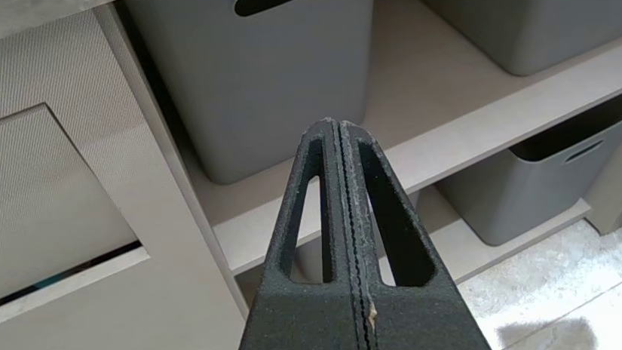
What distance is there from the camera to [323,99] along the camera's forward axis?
24.02 inches

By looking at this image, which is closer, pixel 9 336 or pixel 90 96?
pixel 90 96

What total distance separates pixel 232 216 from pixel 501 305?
644mm

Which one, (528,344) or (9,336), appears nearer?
(9,336)

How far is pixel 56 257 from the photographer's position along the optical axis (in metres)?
0.440

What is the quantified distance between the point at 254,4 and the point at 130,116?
179 millimetres

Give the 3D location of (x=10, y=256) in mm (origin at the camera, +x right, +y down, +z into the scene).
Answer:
(-257, 69, 409)

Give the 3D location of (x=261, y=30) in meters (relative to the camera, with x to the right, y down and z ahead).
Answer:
(-0.051, -0.145, 0.481)

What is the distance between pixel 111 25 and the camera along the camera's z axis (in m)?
0.292

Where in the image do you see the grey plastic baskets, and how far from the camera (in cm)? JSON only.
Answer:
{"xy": [265, 61], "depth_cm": 51.3}

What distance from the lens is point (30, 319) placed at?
452mm

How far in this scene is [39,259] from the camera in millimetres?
432

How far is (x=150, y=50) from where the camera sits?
463 mm

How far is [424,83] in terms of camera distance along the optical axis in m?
0.743

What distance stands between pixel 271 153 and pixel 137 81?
31.5 centimetres

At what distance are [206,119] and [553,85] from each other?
51.1 centimetres

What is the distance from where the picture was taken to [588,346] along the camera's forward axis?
944 mm
